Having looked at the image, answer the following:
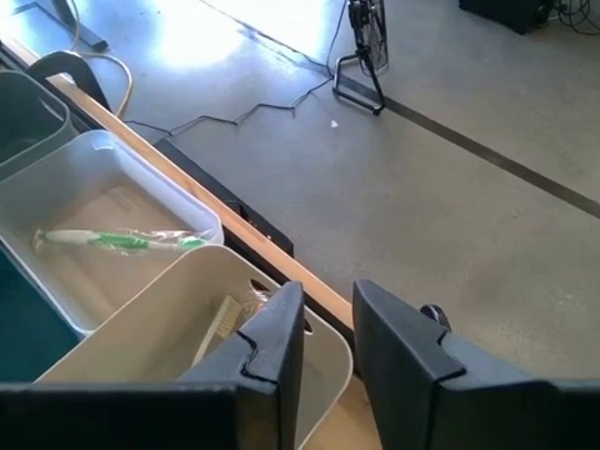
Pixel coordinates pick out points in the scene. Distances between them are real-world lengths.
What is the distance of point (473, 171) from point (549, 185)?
293mm

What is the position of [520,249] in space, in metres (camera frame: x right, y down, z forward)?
(0.768, 0.085, 1.405)

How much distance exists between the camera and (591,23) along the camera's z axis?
2306mm

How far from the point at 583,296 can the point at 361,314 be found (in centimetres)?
151.2

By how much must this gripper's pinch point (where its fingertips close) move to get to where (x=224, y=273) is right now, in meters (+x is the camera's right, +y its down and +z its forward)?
(-0.064, 0.016, 0.182)

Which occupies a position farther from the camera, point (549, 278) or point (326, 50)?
point (326, 50)

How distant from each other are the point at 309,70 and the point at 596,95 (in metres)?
1.39

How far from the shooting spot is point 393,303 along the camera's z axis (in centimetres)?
8.9

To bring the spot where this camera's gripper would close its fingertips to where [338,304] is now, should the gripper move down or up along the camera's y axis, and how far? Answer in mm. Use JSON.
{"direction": "down", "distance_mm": 46}

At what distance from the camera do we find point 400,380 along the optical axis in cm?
7.2

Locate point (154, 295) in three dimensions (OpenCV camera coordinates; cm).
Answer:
(-9.9, 4.8, 27.2)

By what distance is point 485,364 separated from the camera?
0.206 feet

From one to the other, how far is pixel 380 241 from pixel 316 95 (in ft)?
2.85

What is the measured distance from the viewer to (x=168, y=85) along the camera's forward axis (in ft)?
6.58

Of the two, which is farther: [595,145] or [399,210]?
[595,145]

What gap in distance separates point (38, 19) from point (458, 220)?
2.66 meters

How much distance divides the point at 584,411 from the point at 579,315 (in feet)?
4.96

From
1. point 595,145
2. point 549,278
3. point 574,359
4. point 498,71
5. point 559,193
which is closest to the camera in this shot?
point 574,359

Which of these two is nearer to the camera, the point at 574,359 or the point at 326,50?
the point at 574,359

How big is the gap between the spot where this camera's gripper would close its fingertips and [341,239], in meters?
1.33

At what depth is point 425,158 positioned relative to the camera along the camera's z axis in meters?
1.67

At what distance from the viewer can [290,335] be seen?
0.07 meters

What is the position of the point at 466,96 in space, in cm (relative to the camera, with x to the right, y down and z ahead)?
(79.5, -61.1, 192.1)

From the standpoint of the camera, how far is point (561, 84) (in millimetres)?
1983

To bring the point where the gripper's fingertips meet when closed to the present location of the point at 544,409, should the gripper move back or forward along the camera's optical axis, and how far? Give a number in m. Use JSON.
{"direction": "back", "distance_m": 0.071}

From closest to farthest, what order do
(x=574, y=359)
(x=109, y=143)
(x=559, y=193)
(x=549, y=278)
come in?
(x=109, y=143) → (x=574, y=359) → (x=549, y=278) → (x=559, y=193)

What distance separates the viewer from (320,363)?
256mm
